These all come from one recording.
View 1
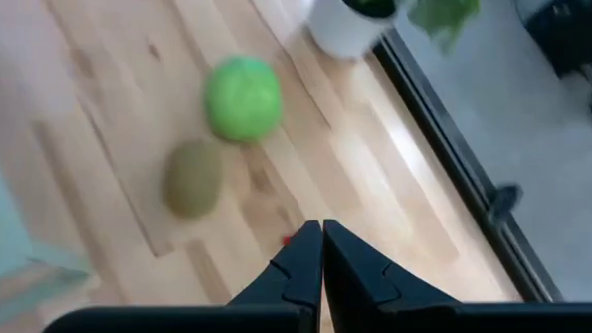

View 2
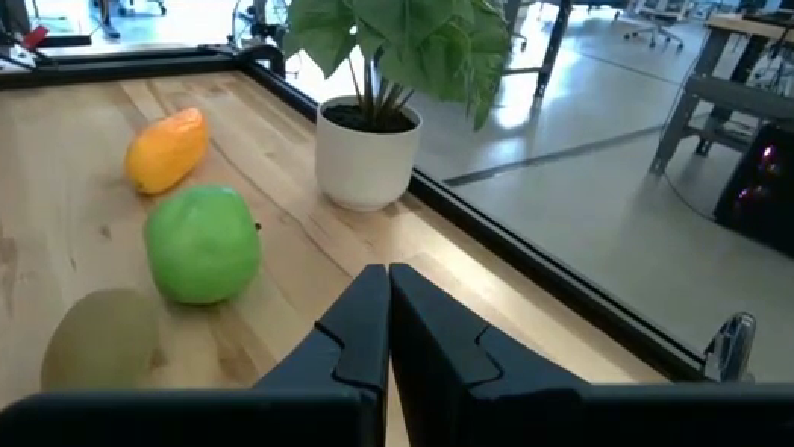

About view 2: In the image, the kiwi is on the left.
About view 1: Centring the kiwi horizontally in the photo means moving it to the right.
